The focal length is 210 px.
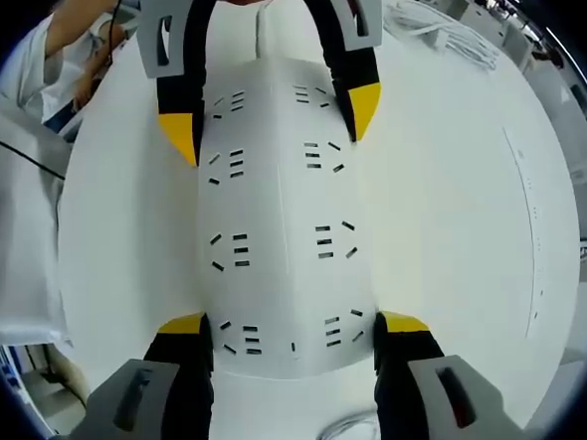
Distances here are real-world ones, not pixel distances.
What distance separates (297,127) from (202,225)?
0.249 feet

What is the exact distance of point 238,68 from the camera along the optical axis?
0.12 meters

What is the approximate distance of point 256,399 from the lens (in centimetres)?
10.8

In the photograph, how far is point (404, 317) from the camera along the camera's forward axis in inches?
3.41

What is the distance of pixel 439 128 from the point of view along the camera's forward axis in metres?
0.15

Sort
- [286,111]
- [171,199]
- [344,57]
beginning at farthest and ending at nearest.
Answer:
[171,199]
[286,111]
[344,57]

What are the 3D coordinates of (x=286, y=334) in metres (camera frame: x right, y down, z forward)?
(-0.003, 0.053, 0.088)

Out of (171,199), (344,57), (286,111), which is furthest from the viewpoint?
(171,199)

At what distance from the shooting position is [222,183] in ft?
0.35

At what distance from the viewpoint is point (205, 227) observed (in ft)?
0.35

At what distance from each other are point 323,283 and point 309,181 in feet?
0.17

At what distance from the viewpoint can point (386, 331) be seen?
0.08m

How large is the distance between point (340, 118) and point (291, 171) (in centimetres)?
5.3

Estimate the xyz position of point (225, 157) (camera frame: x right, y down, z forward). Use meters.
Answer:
(-0.038, -0.035, 0.109)

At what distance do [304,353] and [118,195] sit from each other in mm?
182

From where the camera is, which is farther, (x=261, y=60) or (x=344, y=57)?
(x=261, y=60)

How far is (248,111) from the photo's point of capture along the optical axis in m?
0.11

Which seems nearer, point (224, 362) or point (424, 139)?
point (224, 362)

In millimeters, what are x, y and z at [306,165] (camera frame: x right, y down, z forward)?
(7, -28, 106)

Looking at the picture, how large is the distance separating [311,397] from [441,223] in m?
0.16

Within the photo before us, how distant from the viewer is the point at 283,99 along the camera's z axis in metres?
0.11

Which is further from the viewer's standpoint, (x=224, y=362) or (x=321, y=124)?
(x=321, y=124)

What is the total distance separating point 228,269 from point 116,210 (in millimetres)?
124
